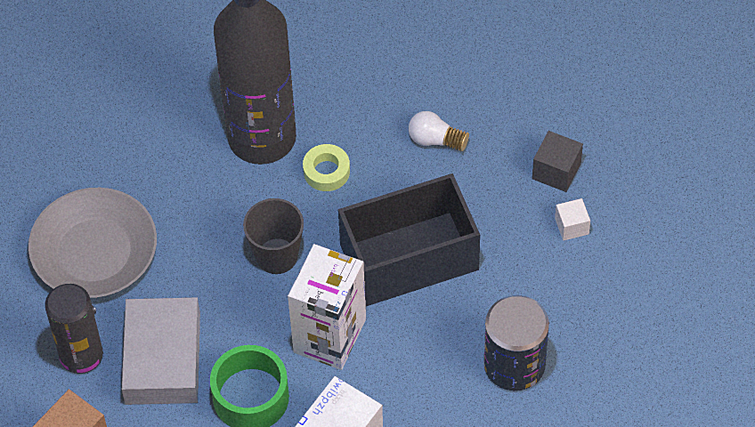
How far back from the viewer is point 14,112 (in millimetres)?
3067

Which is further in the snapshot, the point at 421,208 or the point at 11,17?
the point at 11,17

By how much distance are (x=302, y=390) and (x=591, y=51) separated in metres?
0.613

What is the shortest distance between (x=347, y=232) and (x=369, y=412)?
0.236 m

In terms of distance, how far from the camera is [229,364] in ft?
9.307

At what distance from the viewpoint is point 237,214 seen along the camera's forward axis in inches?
117.37

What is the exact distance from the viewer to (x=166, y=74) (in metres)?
3.094

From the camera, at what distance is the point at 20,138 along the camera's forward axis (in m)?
3.047

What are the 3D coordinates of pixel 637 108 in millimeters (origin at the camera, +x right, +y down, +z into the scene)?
(332, -134, 3053)

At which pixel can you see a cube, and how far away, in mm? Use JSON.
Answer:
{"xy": [572, 219], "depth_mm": 2929}

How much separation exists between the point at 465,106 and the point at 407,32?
138 millimetres

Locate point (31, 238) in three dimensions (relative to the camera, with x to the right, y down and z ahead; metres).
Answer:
(-0.426, 0.031, 2.941)

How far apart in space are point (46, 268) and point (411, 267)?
1.480ft

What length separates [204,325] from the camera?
290.0 cm

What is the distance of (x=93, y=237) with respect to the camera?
2.963 m

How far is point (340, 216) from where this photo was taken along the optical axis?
2880 millimetres

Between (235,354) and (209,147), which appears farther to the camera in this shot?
(209,147)
